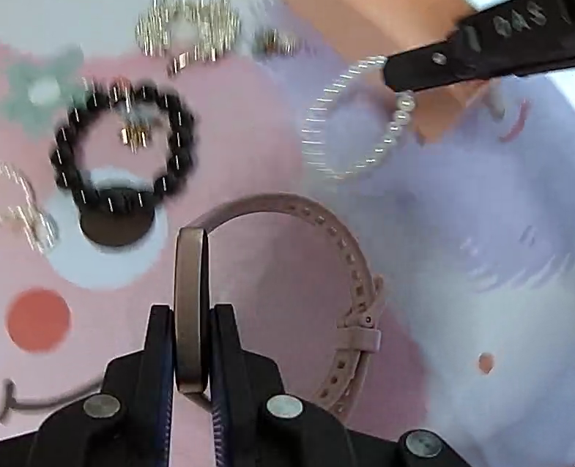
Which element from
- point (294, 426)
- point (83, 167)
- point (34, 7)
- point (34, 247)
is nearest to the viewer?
point (294, 426)

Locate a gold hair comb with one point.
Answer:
[189, 33]

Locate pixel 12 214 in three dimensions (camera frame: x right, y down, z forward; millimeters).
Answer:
(-149, -9, 213)

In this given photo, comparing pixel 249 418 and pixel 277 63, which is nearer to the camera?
pixel 249 418

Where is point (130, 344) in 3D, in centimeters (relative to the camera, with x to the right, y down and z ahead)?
(-7.5, 5.5, 20.6)

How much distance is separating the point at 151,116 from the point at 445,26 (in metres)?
0.28

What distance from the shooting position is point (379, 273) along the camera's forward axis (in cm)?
25.6

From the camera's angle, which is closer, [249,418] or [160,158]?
[249,418]

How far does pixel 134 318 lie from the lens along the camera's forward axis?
8.33 inches

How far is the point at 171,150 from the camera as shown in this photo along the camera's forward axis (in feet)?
0.82

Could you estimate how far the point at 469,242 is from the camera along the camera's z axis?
0.28 meters

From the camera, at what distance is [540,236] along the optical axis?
30.6cm

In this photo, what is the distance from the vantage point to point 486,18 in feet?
0.42

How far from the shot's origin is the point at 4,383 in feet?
0.59

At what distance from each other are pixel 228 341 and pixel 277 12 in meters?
0.30

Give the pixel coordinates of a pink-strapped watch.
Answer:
[339, 296]

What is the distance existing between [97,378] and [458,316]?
206mm

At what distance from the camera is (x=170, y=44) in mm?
288

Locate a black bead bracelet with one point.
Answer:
(123, 150)

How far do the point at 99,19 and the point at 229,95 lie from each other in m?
0.12
